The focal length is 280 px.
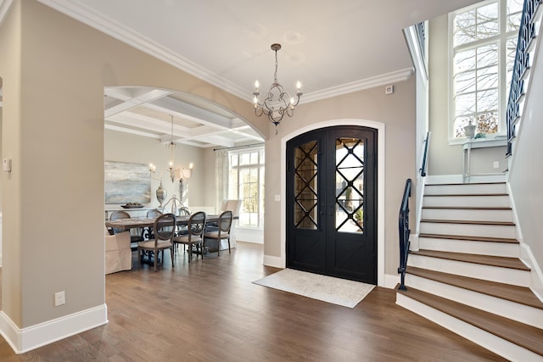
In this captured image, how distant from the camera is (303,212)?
15.8 feet

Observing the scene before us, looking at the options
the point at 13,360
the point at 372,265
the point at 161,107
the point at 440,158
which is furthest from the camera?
the point at 440,158

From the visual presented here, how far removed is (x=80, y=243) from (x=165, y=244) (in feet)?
8.20

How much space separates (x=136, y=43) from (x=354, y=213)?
11.9 feet

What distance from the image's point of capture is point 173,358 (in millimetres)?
2219

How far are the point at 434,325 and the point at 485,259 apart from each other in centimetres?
101

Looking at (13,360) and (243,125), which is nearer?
(13,360)

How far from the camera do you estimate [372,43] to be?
3160 millimetres

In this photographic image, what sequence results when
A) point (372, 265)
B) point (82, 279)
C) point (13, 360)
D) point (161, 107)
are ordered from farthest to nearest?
point (161, 107)
point (372, 265)
point (82, 279)
point (13, 360)

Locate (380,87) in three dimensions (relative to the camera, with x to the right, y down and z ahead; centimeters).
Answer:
(160, -137, 409)

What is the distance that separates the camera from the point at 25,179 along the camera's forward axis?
232cm

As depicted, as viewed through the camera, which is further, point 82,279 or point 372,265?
point 372,265

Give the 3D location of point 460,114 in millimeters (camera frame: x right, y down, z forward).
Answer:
(3935, -1397, 5812)

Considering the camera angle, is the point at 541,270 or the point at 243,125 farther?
the point at 243,125

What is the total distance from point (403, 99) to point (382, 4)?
5.58ft

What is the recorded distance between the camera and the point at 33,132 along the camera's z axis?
237cm

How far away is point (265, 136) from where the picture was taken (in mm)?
5211

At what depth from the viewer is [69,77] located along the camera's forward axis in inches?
102

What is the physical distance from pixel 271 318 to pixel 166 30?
322cm

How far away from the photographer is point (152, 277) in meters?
4.41

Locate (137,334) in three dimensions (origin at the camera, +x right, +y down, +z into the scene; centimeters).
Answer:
(-125, 143, 259)

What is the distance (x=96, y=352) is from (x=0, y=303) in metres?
1.91

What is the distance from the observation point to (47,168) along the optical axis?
96.2 inches
